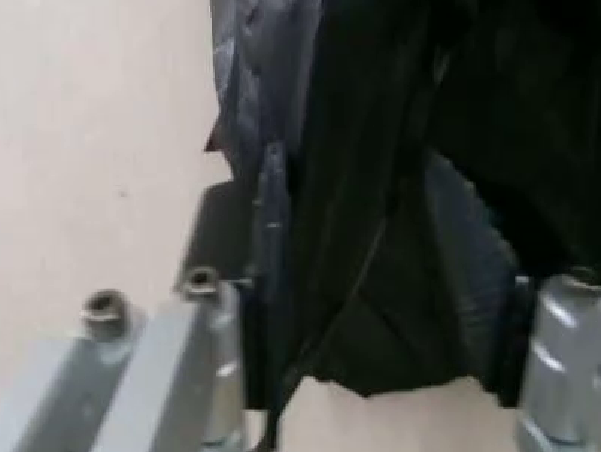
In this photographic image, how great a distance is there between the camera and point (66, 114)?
35.1 centimetres

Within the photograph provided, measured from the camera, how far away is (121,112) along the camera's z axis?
1.090ft

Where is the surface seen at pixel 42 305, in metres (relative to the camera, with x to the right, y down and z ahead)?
(-0.231, 0.052, 0.431)

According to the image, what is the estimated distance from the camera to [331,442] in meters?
0.36

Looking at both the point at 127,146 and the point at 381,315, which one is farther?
the point at 127,146

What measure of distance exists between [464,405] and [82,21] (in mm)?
314

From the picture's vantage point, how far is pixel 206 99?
0.999 ft

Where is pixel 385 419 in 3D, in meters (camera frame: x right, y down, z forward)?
(0.057, 0.097, 0.335)

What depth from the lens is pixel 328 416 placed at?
354mm

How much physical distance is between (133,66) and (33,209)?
0.15 m

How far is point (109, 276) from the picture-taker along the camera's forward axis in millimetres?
388

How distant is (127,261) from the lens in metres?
0.38

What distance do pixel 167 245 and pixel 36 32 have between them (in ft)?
0.49

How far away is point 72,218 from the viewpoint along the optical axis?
0.38 m

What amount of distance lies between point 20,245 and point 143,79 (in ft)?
0.63

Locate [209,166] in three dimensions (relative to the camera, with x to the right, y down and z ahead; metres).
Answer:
(-0.061, -0.030, 0.322)

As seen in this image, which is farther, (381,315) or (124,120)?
(124,120)

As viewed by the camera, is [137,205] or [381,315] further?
[137,205]

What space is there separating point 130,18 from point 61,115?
0.299 ft

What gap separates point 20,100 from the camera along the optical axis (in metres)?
0.36

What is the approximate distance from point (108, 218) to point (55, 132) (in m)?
0.06
